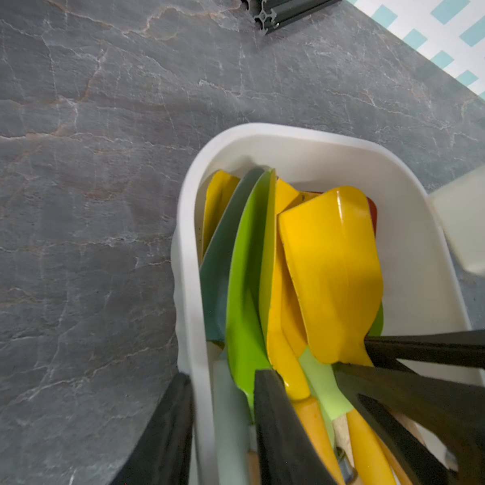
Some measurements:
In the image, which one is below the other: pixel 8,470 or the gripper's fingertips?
pixel 8,470
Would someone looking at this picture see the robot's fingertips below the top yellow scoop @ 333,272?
yes
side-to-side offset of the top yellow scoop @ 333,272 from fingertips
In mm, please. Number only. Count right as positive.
66
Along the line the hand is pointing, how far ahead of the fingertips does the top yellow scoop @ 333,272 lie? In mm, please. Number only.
68
